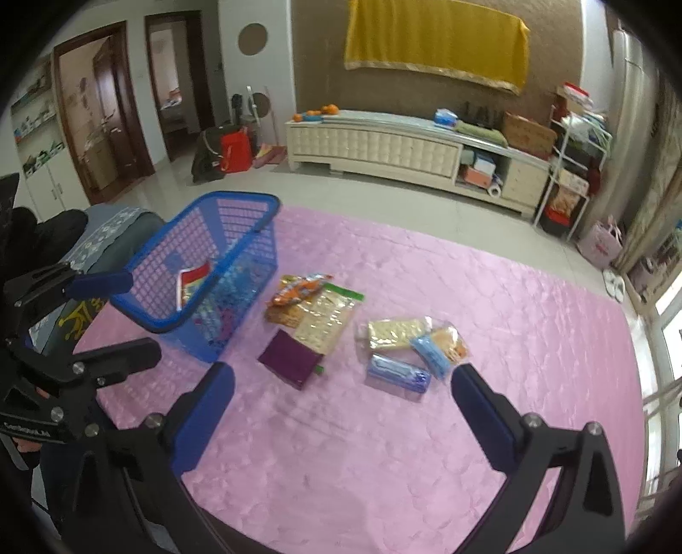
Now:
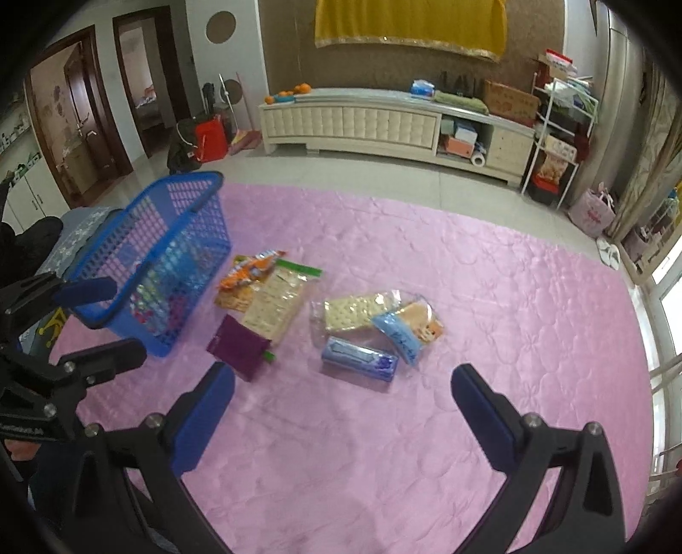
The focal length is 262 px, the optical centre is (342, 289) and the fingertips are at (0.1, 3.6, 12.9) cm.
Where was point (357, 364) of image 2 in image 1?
[397, 378]
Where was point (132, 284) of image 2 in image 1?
[199, 296]
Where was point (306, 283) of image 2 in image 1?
[351, 305]
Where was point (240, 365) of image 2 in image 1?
[291, 374]
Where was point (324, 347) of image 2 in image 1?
[368, 362]
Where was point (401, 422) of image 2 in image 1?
[431, 427]
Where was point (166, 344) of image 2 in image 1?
[215, 352]
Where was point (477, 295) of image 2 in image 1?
[494, 324]
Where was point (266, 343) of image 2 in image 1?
[318, 357]
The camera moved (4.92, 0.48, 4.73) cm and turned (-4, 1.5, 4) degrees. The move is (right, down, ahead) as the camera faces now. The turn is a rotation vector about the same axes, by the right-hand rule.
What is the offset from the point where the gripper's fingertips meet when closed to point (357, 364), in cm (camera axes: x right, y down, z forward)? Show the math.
Match in image 1: (397, 378)
Lens distortion: too large to triangulate
Depth by eye ≈ 25.4 cm
Right of the camera ≈ 1.5 cm
Down from the camera ≈ 7.6 cm
From the fingertips = (right, down, depth) - fingertips = (1.5, 7.6, 25.4) - (0.1, 3.6, 12.9) = (1.4, 4.0, 12.5) cm
Between the fingers? no
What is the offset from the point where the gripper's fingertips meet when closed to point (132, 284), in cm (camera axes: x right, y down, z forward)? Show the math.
Match in image 1: (199, 296)
Lens distortion: too large to triangulate
Depth by eye ≈ 19.1 cm
Right of the camera ≈ -20.2 cm
Down from the camera ≈ -0.5 cm
From the fingertips = (right, down, depth) - fingertips = (-20.2, -0.5, 19.1) - (0.1, 3.6, 12.9) = (-20.3, -4.1, 6.2) cm
Between the fingers? no
